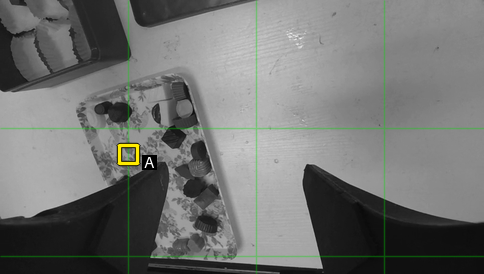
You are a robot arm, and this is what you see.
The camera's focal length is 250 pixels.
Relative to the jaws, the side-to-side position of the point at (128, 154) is 18 centimeters left.
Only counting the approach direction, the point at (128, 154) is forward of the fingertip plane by 15 centimeters.
